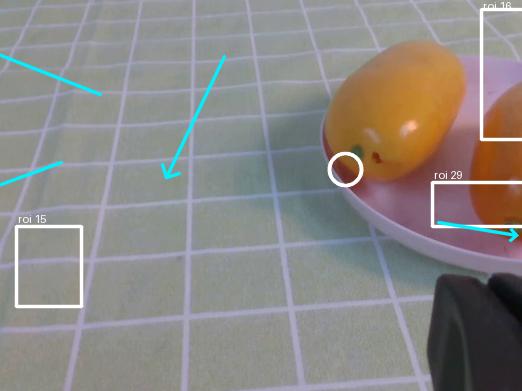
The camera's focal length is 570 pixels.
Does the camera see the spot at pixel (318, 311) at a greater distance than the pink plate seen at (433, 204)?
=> no
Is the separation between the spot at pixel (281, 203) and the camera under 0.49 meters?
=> yes
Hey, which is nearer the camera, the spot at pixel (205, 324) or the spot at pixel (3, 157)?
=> spot at pixel (205, 324)
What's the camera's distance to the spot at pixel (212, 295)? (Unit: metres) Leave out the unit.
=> 0.266
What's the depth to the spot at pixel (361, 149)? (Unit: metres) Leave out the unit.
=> 0.271
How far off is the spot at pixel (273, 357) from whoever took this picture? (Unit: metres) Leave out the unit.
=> 0.240
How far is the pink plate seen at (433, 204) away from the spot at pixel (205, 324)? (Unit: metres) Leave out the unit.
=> 0.136
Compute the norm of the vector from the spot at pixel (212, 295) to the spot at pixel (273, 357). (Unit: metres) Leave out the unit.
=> 0.044
